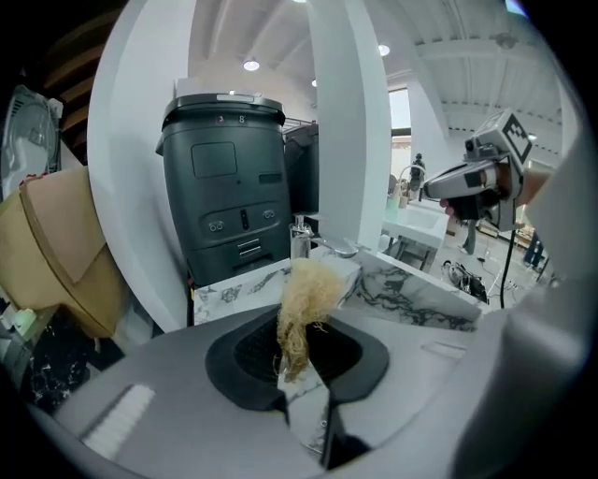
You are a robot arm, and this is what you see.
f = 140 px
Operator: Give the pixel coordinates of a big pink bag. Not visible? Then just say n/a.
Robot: n/a
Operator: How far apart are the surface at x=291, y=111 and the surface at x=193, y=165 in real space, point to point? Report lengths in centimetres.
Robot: Estimated: 623.7cm.
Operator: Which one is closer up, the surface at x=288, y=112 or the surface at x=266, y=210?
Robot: The surface at x=266, y=210 is nearer the lens.
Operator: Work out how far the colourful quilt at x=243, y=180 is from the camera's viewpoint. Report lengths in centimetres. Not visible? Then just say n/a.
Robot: n/a
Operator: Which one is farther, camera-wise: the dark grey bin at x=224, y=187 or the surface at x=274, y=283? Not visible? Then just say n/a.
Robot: The dark grey bin at x=224, y=187 is the more distant one.
